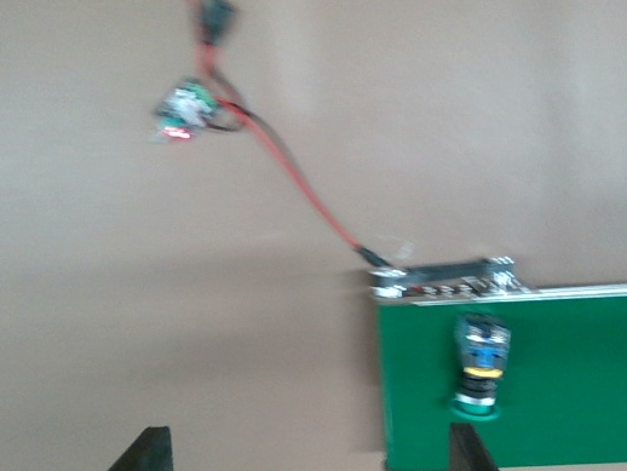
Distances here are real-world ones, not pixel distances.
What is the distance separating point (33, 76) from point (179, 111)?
0.478 feet

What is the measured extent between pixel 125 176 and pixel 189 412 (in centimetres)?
24.4

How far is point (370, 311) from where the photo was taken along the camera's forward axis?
450 mm

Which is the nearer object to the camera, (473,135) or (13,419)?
(473,135)

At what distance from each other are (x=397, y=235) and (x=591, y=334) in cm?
18.4

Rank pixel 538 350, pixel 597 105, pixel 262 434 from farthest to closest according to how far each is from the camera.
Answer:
pixel 262 434
pixel 597 105
pixel 538 350

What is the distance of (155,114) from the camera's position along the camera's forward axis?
44.9cm

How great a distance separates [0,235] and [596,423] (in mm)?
576

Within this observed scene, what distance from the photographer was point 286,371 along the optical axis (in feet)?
1.528

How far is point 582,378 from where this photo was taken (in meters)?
0.366

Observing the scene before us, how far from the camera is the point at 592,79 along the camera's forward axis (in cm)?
40.6

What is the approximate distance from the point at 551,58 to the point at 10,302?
1.862 feet

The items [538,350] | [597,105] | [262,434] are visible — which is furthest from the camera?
[262,434]

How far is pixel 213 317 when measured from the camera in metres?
0.467

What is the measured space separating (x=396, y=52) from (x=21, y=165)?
37.0 centimetres

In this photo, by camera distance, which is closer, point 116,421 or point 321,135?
point 321,135

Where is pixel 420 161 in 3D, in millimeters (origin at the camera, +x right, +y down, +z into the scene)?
(99, -68, 430)

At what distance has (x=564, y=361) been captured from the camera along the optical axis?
14.44 inches

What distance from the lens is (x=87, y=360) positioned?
0.484 m

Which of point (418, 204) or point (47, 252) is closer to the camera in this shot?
point (418, 204)

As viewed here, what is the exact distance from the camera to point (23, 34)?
45.3 centimetres

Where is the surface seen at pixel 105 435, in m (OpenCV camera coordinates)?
(-0.217, 0.209, 0.492)

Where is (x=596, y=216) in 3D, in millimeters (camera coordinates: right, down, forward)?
(262, -18, 418)
